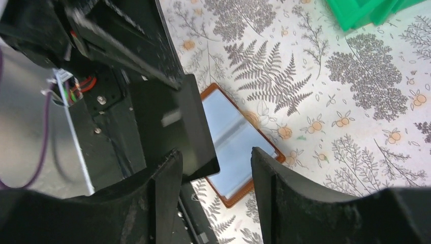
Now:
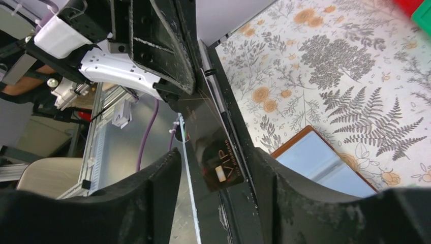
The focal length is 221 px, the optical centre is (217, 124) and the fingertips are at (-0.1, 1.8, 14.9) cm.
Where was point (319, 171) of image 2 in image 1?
[225, 130]
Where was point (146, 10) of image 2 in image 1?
out of view
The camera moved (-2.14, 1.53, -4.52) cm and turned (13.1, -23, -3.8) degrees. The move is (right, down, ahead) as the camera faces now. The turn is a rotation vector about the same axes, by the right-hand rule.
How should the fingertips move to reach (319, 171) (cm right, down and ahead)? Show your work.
In image 1: (225, 130)
Lens distortion: small
Without the rotation = (225, 130) rotated by (-13.1, 23, 3.8) degrees = (320, 190)
Parallax in y = 190 − 171 = 19 px
Pixels from centre = 190 − 124 = 66 px
Depth = (focal length × move down − pixels from centre × move ahead) ÷ parallax = (221 × 1.53 − 66 × (-4.52)) ÷ 19 = (338.13 − (-298.32)) ÷ 19 = 636.45 ÷ 19 = 33.5 cm
Right of the camera = (x − centre x) × depth ÷ focal length = (319 − 217) × 33.5 ÷ 221 = 15.5 cm
Down from the camera = (y − centre y) × depth ÷ focal length = (171 − 124) × 33.5 ÷ 221 = 7.1 cm
From the fingertips = (right, down, depth) − fingertips = (15.5, 7.1, 33.5) − (-0.1, 1.8, 14.9) = (15.6, 5.3, 18.6) cm
Would closing now pinch that exact spot? no
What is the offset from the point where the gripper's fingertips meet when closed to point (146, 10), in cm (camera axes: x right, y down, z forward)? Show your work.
In image 1: out of view, so can't triangulate
Depth ≈ 18.6 cm
Right of the camera ≈ -6.1 cm
Down from the camera ≈ -9.7 cm
From the fingertips = (right, down, depth) − fingertips = (-6.1, -9.7, 18.6) − (-0.1, 1.8, 14.9) = (-6.0, -11.5, 3.7) cm
Would closing now pinch that exact spot? no
